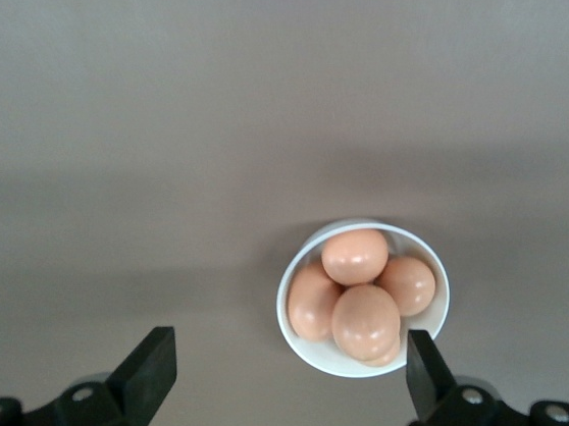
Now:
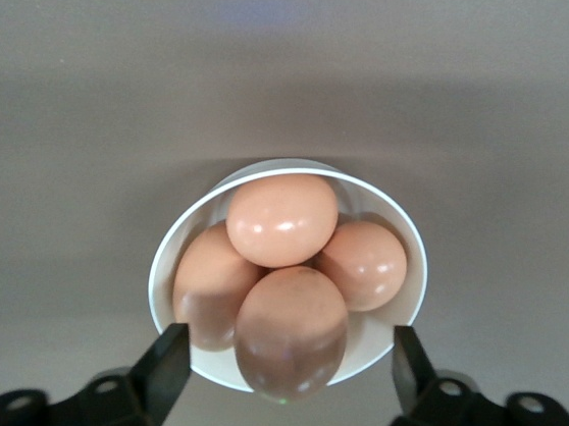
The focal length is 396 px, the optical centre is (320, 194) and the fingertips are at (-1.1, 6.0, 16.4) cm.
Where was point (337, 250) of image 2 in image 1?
[389, 274]
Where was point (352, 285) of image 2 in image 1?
[400, 298]
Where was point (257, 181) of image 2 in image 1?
[338, 235]
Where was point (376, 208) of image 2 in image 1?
[413, 248]
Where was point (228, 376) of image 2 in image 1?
[325, 360]
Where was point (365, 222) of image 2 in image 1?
[406, 257]
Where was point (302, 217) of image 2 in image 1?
[366, 254]
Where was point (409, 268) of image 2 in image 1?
[437, 287]
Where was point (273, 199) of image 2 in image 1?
[349, 244]
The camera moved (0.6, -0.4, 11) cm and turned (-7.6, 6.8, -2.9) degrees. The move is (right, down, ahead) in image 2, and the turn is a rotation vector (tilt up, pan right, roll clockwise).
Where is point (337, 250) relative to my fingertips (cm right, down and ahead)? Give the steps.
Match in image 1: (389, 274)
Lens distortion: small
Without the rotation = (389, 274) rotated by (7.6, -6.8, 2.9) degrees = (338, 222)
Shift in y = 222 - 250 = -28 px
Pixels from centre = 222 - 194 = 28 px
Depth = (focal length · move down - pixels from centre · move ahead) / shift = (396 · (-0.4) - 28 · 11) / (-28) = (-158.4 - 308) / (-28) = -466.4 / (-28) = 16.7 cm
Right of the camera = (x - centre x) · depth / focal length = (337 - 320) · 16.7 / 396 = 0.7 cm
Down from the camera = (y - centre y) · depth / focal length = (250 - 194) · 16.7 / 396 = 2.4 cm
From the fingertips = (right, down, depth) - fingertips = (0.7, 2.4, 16.7) - (-1.1, 6.0, 16.4) = (1.8, -3.6, 0.3) cm
If I closed now, would that point be between the fingertips? no
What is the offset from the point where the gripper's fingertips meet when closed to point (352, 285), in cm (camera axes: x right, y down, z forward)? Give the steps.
Match in image 1: (400, 298)
Lens distortion: small
Without the rotation = (400, 298) rotated by (7.6, -6.8, 2.9) degrees = (347, 245)
Shift in y = 245 - 285 = -40 px
Pixels from centre = 245 - 194 = 51 px
Depth = (focal length · move down - pixels from centre · move ahead) / shift = (396 · (-0.4) - 51 · 11) / (-40) = (-158.4 - 561) / (-40) = -719.4 / (-40) = 18.0 cm
Right of the camera = (x - centre x) · depth / focal length = (352 - 320) · 18.0 / 396 = 1.5 cm
Down from the camera = (y - centre y) · depth / focal length = (285 - 194) · 18.0 / 396 = 4.1 cm
From the fingertips = (right, down, depth) - fingertips = (1.5, 4.1, 18.0) - (-1.1, 6.0, 16.4) = (2.6, -1.9, 1.6) cm
If I closed now, would that point be between the fingertips? no
